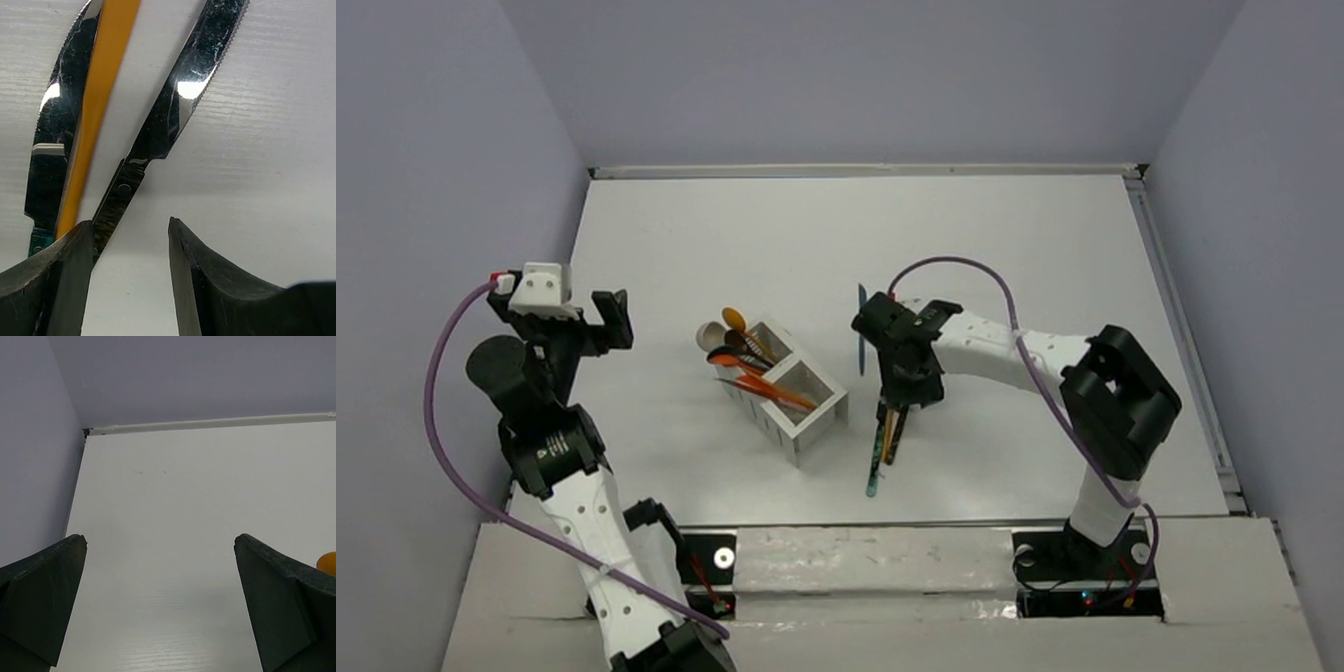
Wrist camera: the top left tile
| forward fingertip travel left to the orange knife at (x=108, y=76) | 4 cm |
